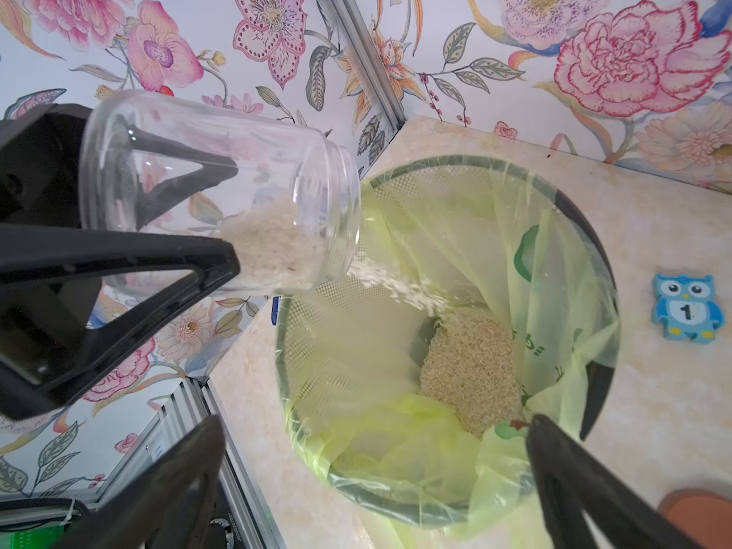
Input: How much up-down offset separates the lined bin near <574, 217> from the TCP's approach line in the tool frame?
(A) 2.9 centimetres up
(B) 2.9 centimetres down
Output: (A) 2.9 centimetres up
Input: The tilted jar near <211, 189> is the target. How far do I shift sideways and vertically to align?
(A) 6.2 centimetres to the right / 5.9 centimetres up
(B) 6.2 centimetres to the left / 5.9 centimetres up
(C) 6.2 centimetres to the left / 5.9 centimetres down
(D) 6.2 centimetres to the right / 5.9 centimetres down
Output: (B) 6.2 centimetres to the left / 5.9 centimetres up
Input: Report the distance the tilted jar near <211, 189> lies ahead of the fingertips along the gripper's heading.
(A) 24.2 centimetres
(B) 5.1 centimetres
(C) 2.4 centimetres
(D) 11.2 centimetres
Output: (B) 5.1 centimetres
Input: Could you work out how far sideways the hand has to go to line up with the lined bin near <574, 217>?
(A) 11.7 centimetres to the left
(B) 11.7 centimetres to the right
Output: (B) 11.7 centimetres to the right
